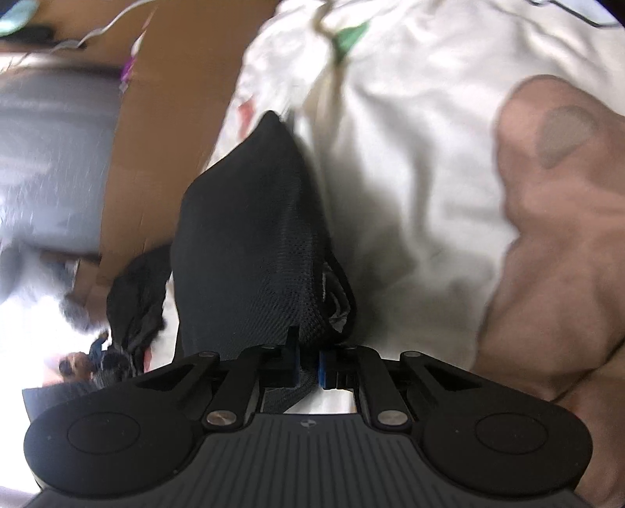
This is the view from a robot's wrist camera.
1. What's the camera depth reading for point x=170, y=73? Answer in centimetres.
Around 39.3 cm
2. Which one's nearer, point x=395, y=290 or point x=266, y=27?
Point x=395, y=290
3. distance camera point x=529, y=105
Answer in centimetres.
Around 8.5 cm
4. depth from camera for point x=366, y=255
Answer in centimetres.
Around 15.8 cm
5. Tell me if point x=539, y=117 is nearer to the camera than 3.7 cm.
No
